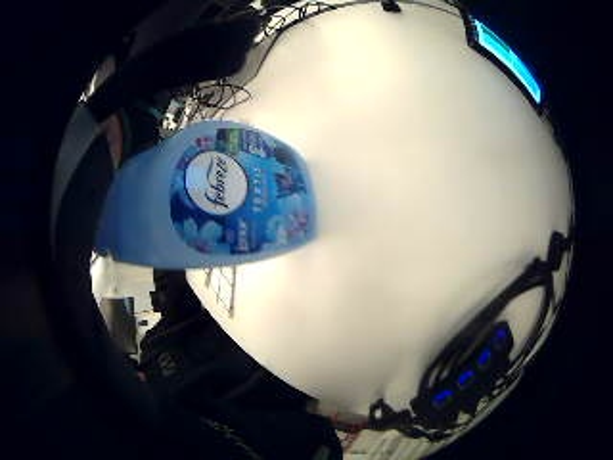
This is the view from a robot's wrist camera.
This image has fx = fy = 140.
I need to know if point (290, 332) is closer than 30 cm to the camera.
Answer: Yep.
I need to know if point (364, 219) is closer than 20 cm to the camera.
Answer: Yep.
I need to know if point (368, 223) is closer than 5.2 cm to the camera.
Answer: Nope.
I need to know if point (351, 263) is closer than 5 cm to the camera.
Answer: Nope.
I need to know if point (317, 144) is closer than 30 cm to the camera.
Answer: Yep.
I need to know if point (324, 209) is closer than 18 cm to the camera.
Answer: Yep.
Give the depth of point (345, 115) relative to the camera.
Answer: 11.5 cm.
